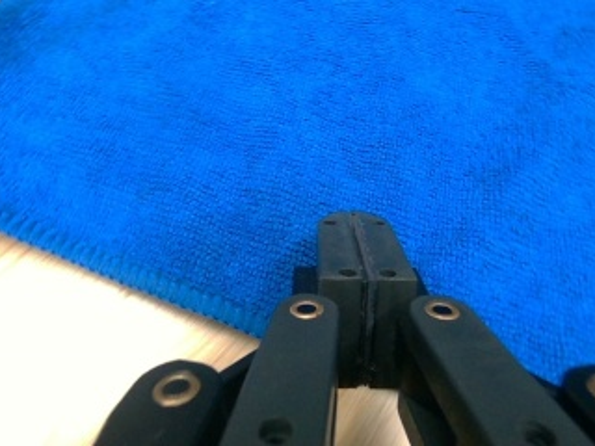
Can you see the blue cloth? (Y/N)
Y
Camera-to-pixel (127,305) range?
~11.3 centimeters
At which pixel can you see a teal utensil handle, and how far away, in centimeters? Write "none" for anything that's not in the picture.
none
